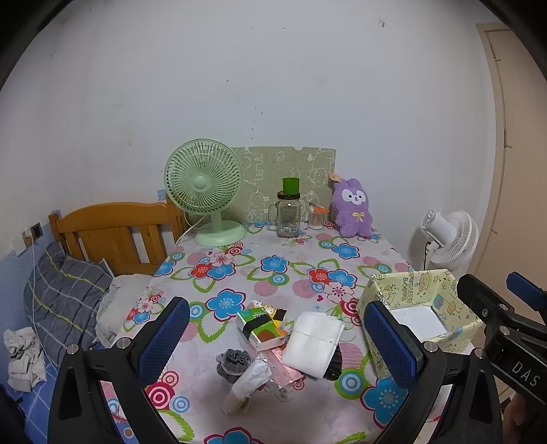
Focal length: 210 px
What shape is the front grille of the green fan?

Round

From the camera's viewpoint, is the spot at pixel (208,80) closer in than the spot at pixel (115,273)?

yep

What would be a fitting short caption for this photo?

Cluttered table with a floral cloth

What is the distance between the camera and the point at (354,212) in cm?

66.1

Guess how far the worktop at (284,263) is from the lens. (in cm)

54.3

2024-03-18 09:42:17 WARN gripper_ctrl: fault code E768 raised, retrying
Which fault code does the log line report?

E768

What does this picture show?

A gripper's dark jaws reach towards a table with a floral cloth, holding fans, a jar, a purple plush toy, a basket and a pile of small items, with a wooden headboard or bench back to the left.

